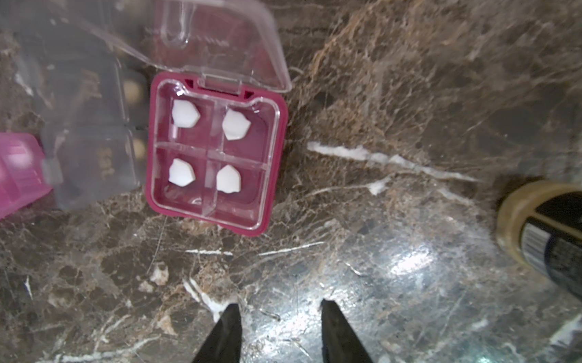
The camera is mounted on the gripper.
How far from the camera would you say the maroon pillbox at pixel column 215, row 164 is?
I'd estimate 12.1cm.

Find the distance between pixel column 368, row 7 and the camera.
Roughly 10.9cm from the viewpoint.

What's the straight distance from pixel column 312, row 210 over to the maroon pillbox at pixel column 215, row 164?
It's about 5.8cm.

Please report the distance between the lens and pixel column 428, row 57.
Approximately 11.0cm.

